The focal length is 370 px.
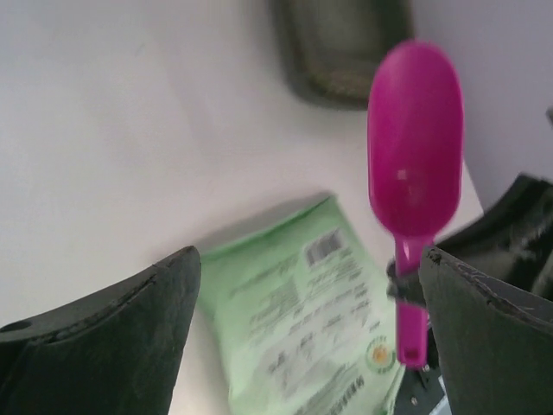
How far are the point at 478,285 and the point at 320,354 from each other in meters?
0.397

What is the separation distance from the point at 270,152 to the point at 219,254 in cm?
17.2

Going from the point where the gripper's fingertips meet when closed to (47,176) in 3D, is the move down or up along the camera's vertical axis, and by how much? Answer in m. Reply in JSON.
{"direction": "up", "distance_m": 0.049}

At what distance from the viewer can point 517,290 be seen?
93 millimetres

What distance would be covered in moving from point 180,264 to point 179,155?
1.155 ft

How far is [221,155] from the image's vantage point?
19.17 inches

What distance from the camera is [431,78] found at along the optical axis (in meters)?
0.201

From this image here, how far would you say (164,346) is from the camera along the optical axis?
0.381 ft

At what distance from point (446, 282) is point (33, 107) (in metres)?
0.432

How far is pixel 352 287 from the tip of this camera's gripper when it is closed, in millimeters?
360

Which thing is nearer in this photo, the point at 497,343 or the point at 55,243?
the point at 497,343

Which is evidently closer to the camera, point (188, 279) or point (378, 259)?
point (188, 279)

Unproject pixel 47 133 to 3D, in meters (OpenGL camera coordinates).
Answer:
(-0.232, 0.075, -0.400)

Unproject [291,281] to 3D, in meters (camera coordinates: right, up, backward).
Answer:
(0.019, -0.090, -0.452)

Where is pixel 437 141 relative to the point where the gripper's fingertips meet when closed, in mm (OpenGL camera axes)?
(82, 58, -63)

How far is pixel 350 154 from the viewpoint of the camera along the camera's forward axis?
596 mm

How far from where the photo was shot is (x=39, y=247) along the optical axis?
378 millimetres

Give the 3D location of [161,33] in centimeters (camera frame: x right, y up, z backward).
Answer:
(-14.4, 21.9, -48.1)

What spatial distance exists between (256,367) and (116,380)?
34.7cm

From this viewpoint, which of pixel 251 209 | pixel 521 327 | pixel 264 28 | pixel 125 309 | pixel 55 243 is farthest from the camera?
pixel 264 28

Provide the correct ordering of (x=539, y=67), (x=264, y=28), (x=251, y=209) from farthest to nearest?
1. (x=539, y=67)
2. (x=264, y=28)
3. (x=251, y=209)

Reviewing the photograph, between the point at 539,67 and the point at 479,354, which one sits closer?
the point at 479,354

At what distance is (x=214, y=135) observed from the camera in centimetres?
48.8

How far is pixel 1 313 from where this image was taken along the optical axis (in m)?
0.356

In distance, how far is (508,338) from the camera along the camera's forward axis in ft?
0.252

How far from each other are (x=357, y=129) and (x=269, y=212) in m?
0.228

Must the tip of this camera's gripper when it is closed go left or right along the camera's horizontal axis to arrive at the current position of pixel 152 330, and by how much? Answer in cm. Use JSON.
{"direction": "left", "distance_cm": 4.8}
